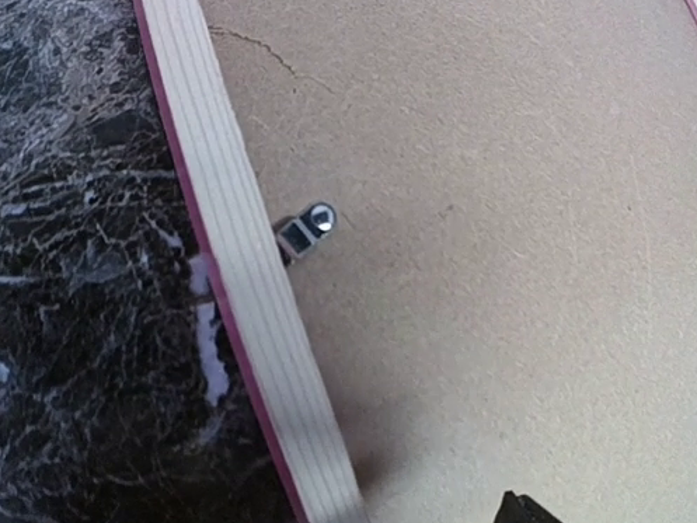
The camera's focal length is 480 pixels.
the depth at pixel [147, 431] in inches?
4.2 inches
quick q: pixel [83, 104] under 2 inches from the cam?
no
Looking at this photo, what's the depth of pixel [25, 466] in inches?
3.7 inches
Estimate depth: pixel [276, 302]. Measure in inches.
4.4 inches
